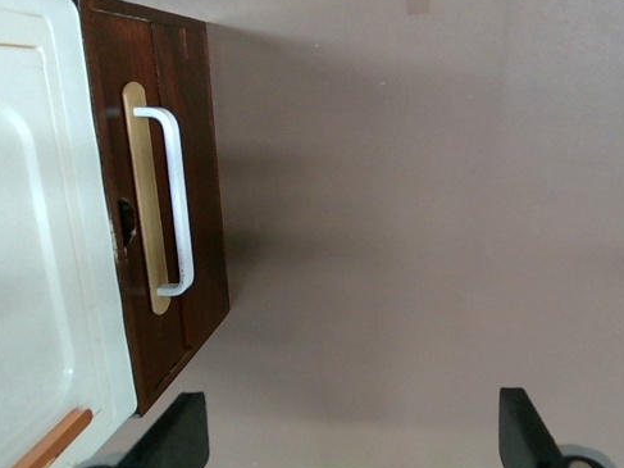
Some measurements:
The straight-line distance between the gripper tips and the small reddish-brown strip seen at column 45, row 454 is 28.0 cm.
